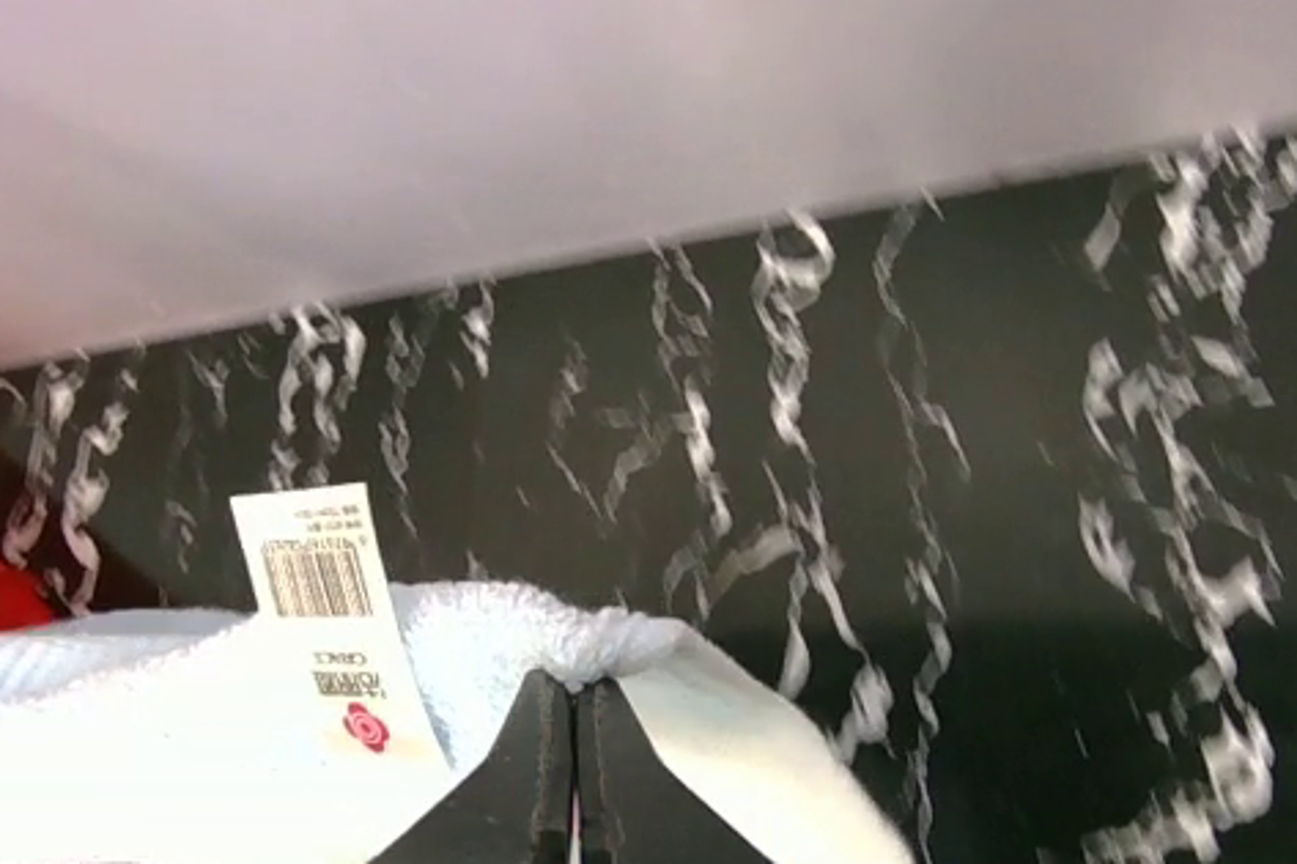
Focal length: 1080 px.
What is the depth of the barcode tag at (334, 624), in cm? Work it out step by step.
Actual size ≈ 4.5 cm
Opposite edges: (295, 491), (374, 756)
Apparent size = √((374 - 295)² + (756 - 491)²) = 277 px
Depth = focal length × actual size / apparent size = 1080 × 4.5 / 277 = 17.5 cm
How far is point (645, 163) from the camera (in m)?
0.380
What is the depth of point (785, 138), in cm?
36.5
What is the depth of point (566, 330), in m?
0.435
